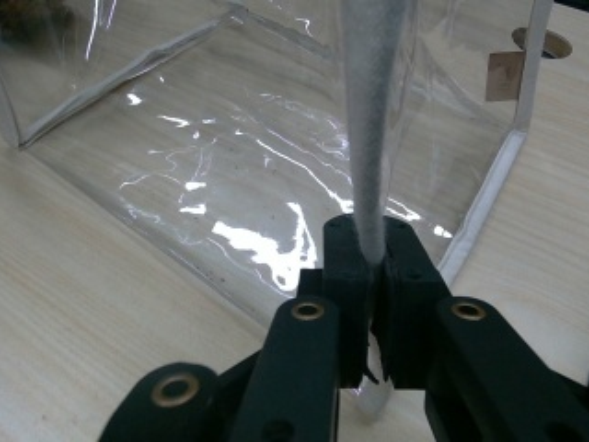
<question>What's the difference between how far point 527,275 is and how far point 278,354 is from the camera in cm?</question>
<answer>12.8</answer>
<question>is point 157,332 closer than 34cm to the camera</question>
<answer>yes</answer>
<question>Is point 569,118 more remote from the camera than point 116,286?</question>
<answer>yes</answer>
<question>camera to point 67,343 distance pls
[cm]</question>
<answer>17.6</answer>
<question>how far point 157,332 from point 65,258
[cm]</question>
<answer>6.3</answer>
